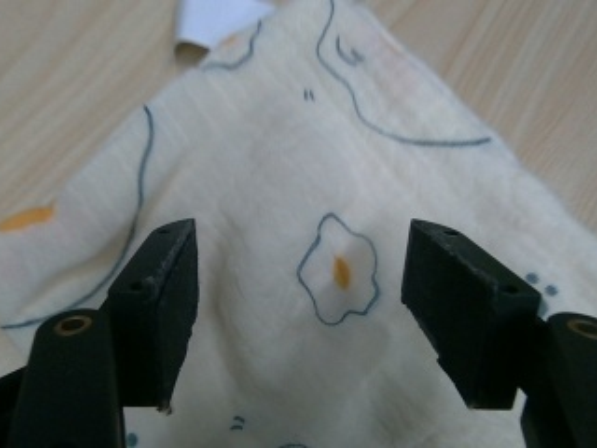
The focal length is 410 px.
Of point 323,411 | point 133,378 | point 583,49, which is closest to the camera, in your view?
point 133,378

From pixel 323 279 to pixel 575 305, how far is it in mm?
62

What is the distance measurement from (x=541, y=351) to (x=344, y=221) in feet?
0.17

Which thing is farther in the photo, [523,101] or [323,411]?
[523,101]

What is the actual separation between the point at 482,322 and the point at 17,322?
0.368ft

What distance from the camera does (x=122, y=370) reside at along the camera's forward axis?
0.07 m

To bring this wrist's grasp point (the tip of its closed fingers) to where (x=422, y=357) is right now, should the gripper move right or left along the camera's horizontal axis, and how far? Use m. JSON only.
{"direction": "right", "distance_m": 0.028}

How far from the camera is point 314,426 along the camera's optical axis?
0.304 feet

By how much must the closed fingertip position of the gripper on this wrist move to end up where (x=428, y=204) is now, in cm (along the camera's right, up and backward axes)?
(3.5, 1.3, -0.1)

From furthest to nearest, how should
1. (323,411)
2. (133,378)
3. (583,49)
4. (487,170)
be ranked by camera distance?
(583,49)
(487,170)
(323,411)
(133,378)

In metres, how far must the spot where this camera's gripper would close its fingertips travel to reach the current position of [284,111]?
0.04

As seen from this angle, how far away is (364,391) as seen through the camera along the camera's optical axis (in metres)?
0.10

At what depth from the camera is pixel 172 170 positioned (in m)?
0.11

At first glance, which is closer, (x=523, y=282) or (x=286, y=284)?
(x=523, y=282)

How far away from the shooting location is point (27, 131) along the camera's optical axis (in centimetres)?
13.3

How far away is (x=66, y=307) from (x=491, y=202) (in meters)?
0.12

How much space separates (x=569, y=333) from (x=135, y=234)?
9.1 cm

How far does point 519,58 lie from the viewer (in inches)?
6.19

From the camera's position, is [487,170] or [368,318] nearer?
[368,318]

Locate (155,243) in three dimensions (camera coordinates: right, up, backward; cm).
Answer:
(-2.9, -0.4, -8.1)

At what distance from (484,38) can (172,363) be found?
0.16m

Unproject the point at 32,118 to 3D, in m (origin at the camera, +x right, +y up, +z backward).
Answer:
(-0.094, 0.037, -0.135)

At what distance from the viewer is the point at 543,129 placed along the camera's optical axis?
0.15m

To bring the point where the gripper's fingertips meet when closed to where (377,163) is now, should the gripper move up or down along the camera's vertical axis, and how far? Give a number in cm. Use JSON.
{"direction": "up", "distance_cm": 2.5}

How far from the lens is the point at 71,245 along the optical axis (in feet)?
0.32

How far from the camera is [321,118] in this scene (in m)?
0.12

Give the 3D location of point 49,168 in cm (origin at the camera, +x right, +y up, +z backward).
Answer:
(-8.4, 1.9, -13.0)
